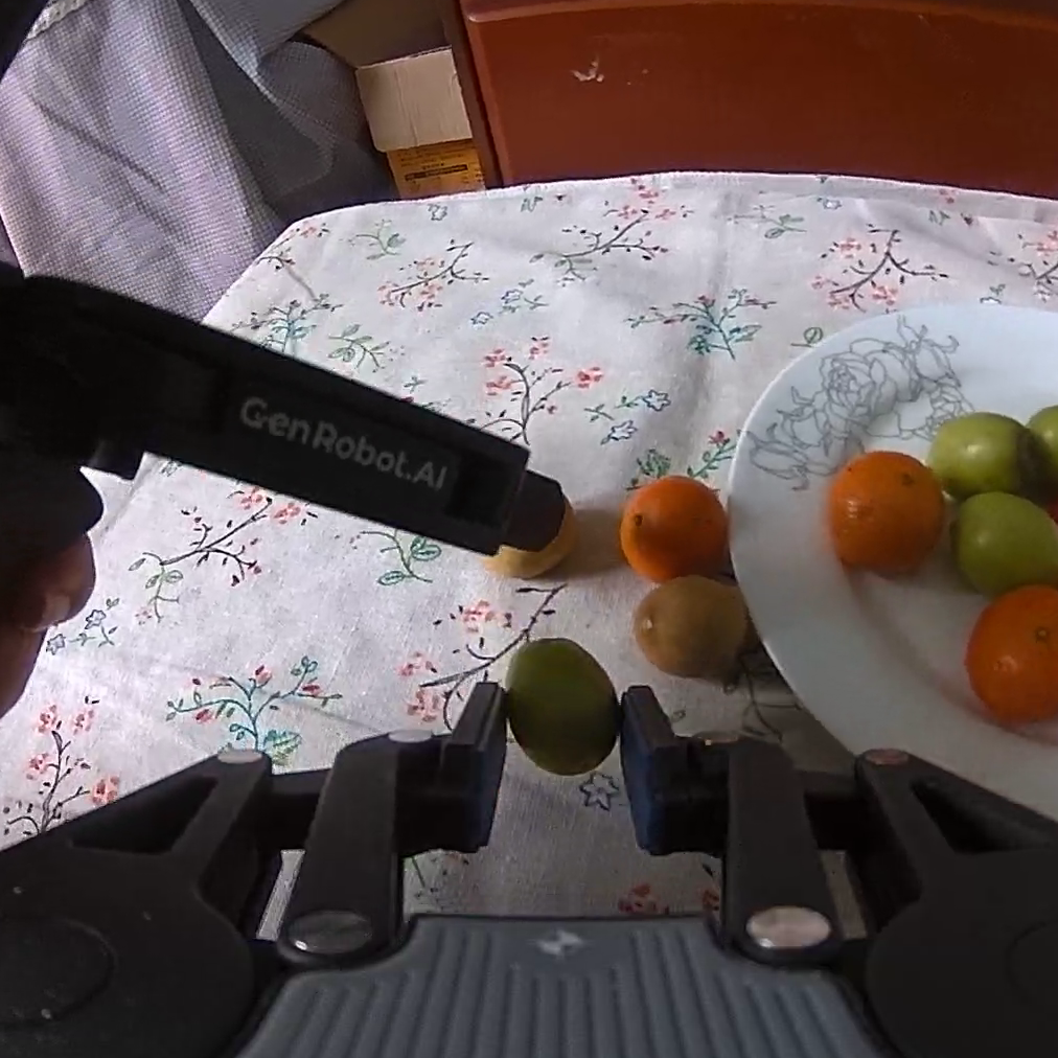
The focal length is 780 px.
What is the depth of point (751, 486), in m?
0.22
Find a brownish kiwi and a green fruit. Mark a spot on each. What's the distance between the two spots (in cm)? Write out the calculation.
Brownish kiwi: at (690, 625), depth ≈ 18.5 cm
Green fruit: at (562, 705), depth ≈ 13.5 cm
Gap across the image ≈ 3.2 cm
Depth gap = 18.5 − 13.5 = 5.0 cm
Distance = √(gap across the image² + depth gap²) = √(3.2² + 5.0²) = 5.9 cm
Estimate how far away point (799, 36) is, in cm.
28.8
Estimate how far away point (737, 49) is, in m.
0.30
